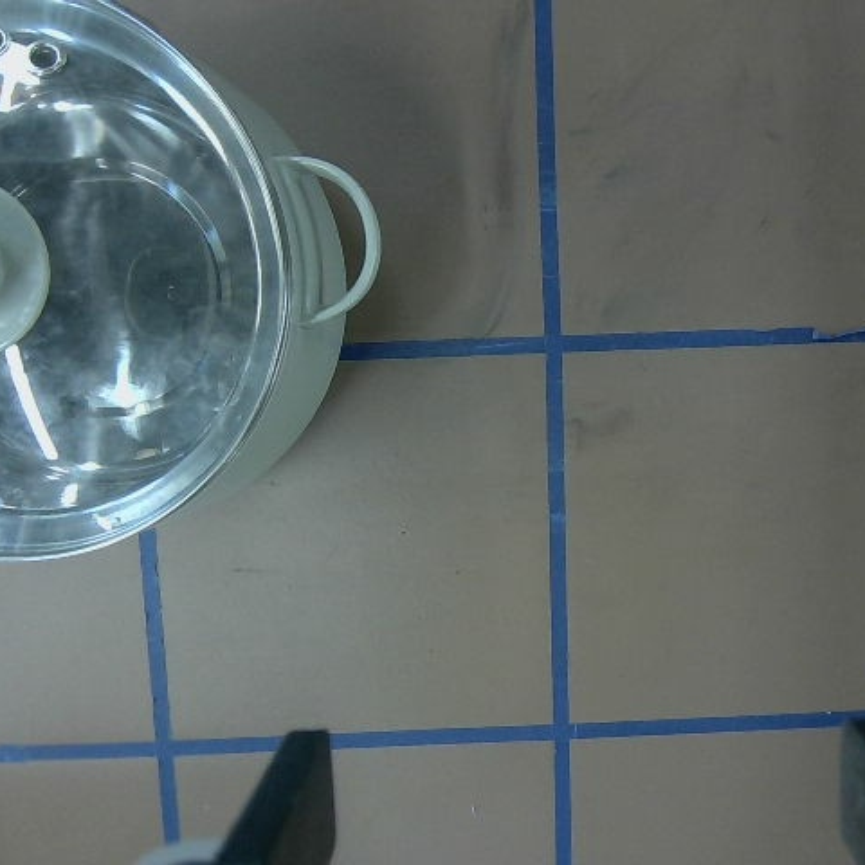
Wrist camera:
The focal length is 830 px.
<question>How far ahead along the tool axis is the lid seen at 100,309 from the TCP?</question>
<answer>~22.6 cm</answer>
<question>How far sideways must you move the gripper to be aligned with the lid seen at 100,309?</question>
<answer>left by 20.1 cm</answer>
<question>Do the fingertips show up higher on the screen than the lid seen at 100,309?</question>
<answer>no</answer>
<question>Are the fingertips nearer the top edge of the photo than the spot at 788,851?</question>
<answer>yes</answer>
